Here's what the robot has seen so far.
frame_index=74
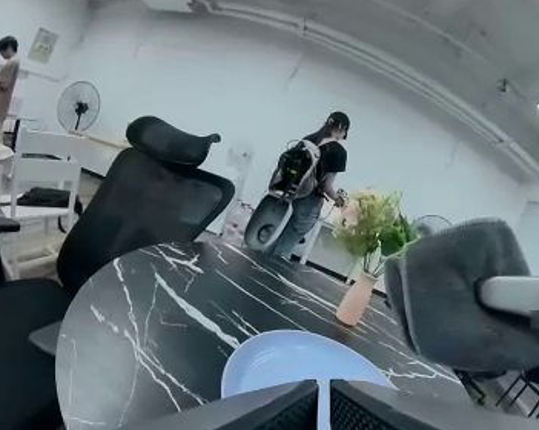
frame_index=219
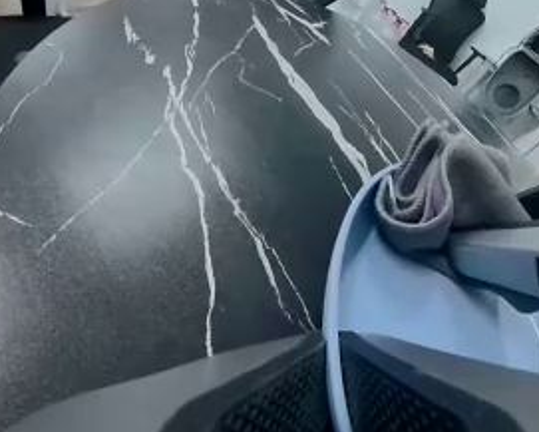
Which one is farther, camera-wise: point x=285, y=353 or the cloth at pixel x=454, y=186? cloth at pixel x=454, y=186
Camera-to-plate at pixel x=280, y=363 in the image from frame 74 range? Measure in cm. 28.2
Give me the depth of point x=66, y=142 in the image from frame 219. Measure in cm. 12.8
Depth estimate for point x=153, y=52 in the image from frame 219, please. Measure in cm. 18.7
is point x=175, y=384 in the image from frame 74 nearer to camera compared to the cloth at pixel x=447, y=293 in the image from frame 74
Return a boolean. false
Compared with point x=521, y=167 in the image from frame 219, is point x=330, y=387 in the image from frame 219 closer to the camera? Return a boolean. true
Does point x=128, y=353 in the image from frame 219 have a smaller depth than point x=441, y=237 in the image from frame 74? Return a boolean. true
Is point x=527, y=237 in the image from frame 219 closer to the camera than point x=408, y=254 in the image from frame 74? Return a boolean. true
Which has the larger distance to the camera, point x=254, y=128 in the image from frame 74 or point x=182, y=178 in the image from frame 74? point x=254, y=128 in the image from frame 74
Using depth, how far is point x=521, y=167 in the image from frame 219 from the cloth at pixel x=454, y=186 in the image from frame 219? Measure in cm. 46.3
